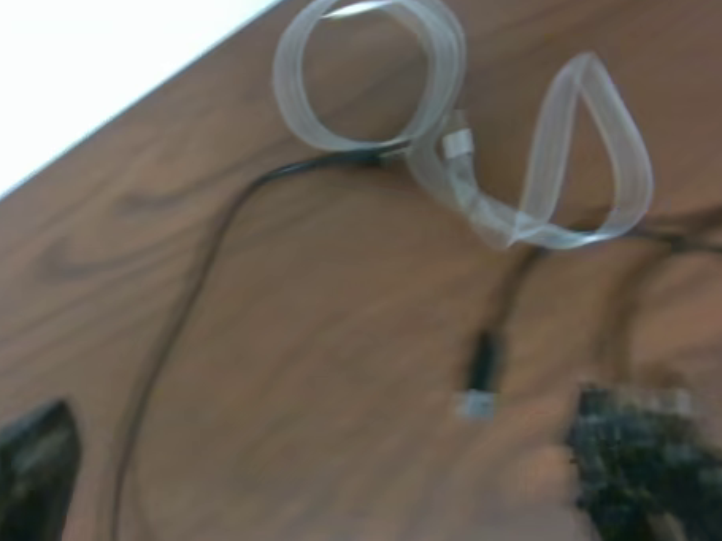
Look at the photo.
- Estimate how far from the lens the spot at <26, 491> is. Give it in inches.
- ~3.0 inches
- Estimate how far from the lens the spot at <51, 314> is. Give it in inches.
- ~13.6 inches
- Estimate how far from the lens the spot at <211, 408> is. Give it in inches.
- ~12.1 inches
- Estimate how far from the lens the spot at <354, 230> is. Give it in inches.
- ~12.6 inches
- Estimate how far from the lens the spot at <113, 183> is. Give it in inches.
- ~14.3 inches
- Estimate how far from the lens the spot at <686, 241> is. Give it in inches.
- ~11.2 inches
